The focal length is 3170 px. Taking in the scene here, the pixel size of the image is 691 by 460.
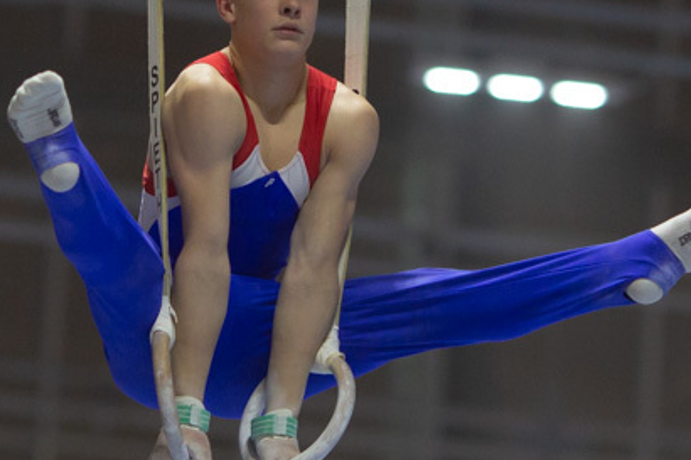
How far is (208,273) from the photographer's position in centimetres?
666

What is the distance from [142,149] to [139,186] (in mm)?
200

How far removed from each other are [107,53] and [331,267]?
10131mm

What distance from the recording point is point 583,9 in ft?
57.7

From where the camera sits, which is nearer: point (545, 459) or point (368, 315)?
point (368, 315)

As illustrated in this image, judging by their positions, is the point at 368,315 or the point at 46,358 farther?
the point at 46,358

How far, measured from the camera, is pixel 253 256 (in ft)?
23.5

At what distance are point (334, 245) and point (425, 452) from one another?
32.3 ft

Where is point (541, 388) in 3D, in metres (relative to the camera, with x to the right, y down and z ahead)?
(1.13, 0.91, 18.17)

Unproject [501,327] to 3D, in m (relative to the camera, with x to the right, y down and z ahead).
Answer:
(0.36, 0.23, 7.37)

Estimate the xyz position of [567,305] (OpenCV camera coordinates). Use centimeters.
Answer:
(51, 17, 730)

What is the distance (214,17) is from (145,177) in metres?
9.81

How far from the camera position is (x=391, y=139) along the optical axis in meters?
16.5

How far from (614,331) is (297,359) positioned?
38.5 feet

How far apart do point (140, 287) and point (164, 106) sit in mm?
466

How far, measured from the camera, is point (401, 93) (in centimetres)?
1662

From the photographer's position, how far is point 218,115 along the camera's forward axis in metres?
6.76

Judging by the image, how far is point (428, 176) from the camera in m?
17.0

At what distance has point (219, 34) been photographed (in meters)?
17.2

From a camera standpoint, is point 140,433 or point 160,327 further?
point 140,433

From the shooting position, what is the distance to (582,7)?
57.7ft
